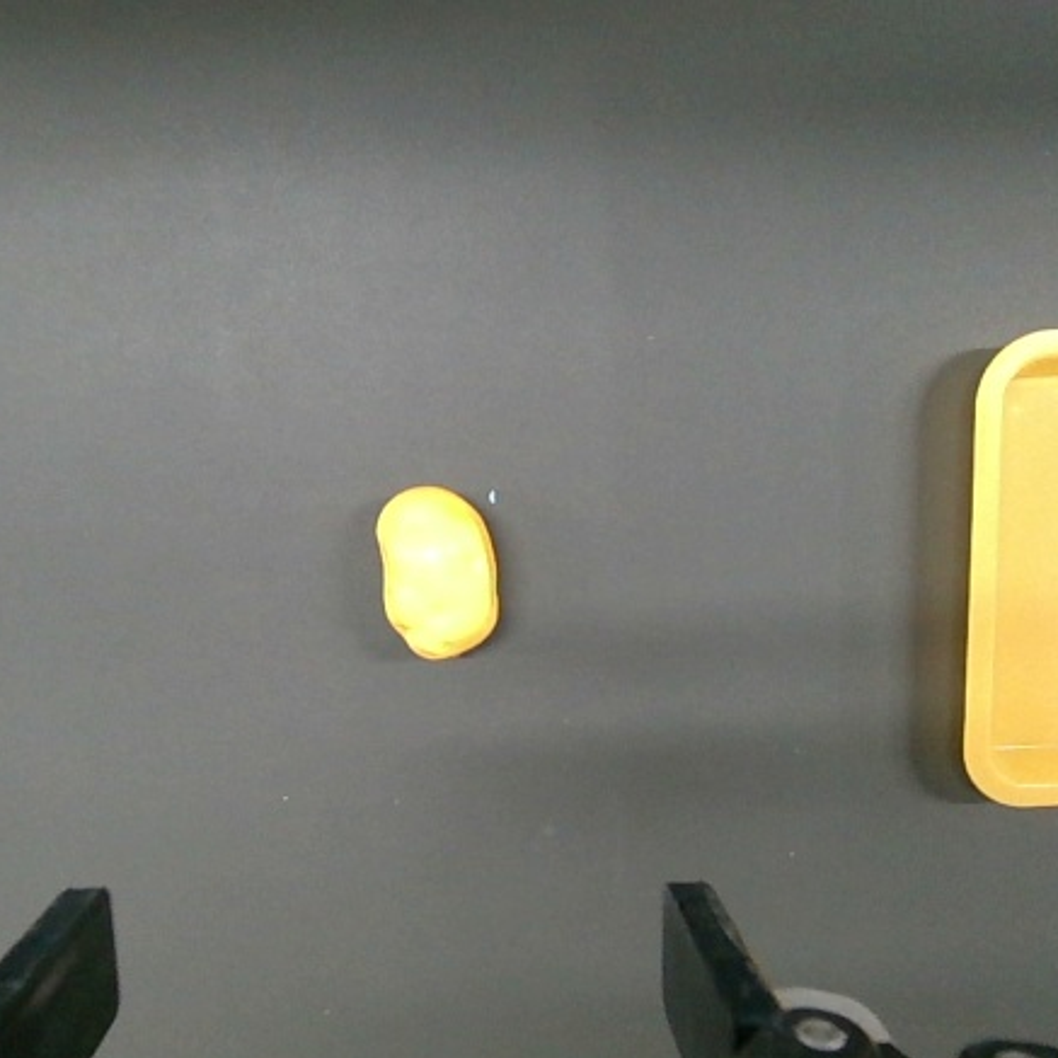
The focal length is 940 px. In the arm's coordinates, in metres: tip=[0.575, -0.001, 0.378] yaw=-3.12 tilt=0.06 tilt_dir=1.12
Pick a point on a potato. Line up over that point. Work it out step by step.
Potato: pixel (437, 570)
Spot straight below the gripper: (449, 616)
Error right in the picture ≈ -0.006 m
Error up in the picture ≈ 0.025 m
Picture right, in the arm's axes = (cos(yaw), sin(yaw)) = (cos(-3.12), sin(-3.12)) = (-1.000, -0.022)
Picture up, in the arm's axes = (-sin(yaw), cos(yaw)) = (0.022, -1.000)
Move = error right · picture right + error up · picture up = -0.006 · (-1.000, -0.022) + 0.025 · (0.022, -1.000) = (0.007, -0.025) m
New position = tip + move = (0.575, -0.001) + (0.007, -0.025) = (0.582, -0.026) m
Distance to move = √(0.007² + (-0.025)²) = 0.026 m
Lined up before the move (within 0.02 m)? 0.026 ≥ 0.02, so no
